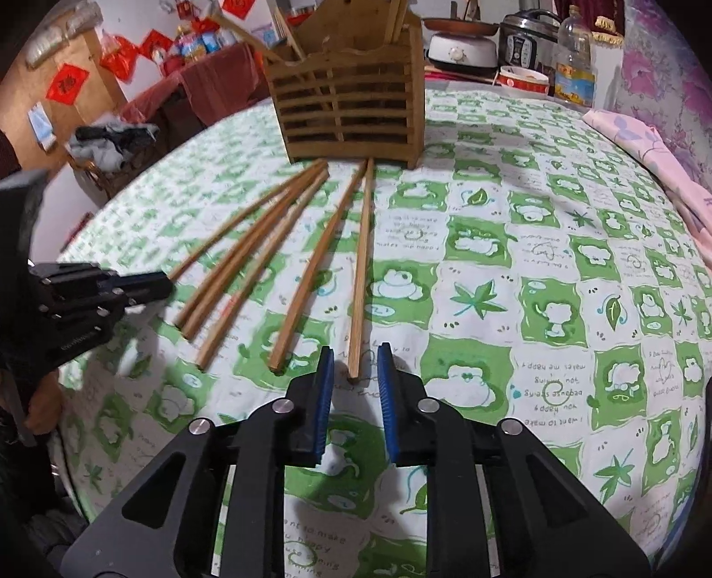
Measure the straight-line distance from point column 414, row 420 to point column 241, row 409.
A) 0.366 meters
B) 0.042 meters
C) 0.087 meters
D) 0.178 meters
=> C)
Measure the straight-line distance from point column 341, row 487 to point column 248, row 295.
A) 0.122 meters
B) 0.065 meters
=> A)
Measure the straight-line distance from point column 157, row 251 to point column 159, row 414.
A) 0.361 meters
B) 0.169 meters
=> B)
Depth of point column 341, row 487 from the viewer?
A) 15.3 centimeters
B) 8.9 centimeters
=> B)
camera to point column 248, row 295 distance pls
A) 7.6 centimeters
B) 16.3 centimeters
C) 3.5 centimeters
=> B)
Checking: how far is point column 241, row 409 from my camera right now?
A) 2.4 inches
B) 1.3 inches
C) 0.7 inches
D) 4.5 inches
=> D)
